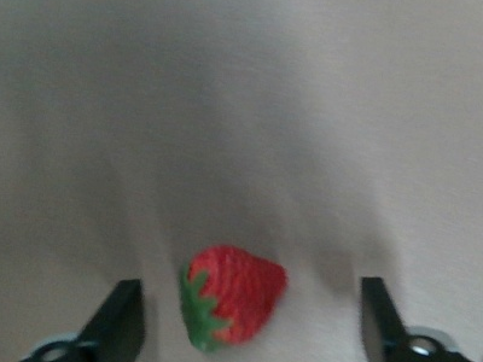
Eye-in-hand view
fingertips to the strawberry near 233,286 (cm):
1.4
